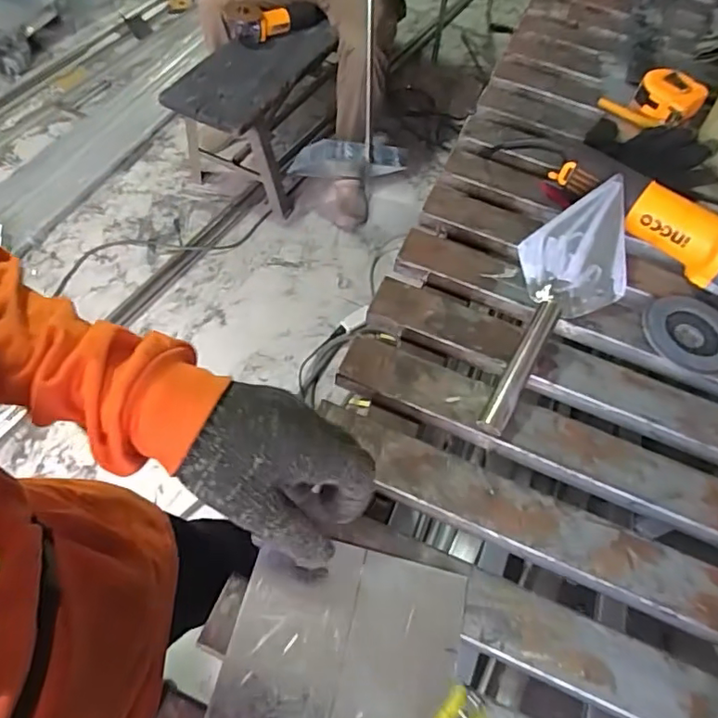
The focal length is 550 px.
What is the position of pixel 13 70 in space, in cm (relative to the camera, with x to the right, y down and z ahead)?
(-130.7, -109.6, 204.8)

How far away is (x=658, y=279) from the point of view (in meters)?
0.59

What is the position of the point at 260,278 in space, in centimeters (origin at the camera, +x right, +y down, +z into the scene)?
(-30.0, -24.6, 166.9)

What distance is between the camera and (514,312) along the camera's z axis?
1.841 feet

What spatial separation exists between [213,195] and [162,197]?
16.7cm

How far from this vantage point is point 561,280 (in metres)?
0.55

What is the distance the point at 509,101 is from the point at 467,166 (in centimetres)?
16.9

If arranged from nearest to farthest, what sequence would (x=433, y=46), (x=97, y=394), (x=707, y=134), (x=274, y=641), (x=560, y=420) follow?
(x=97, y=394) → (x=274, y=641) → (x=560, y=420) → (x=707, y=134) → (x=433, y=46)

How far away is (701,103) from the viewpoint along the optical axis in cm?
71.8

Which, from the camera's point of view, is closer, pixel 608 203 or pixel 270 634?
pixel 270 634

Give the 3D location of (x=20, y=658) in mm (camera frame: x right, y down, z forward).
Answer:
(-184, 162, 314)

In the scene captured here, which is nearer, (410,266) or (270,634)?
(270,634)

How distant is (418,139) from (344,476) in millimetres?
1957

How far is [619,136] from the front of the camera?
0.69 meters

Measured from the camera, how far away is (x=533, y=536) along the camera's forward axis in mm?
435

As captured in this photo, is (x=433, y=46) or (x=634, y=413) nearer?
(x=634, y=413)

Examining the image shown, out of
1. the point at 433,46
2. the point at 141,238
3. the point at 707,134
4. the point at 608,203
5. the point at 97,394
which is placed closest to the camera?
the point at 97,394

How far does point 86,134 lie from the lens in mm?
1926

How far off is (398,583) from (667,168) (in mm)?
576

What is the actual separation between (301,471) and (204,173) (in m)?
1.73

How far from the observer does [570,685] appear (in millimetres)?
387

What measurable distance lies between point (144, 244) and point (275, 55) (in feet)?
2.27

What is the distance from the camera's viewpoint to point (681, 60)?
0.83m
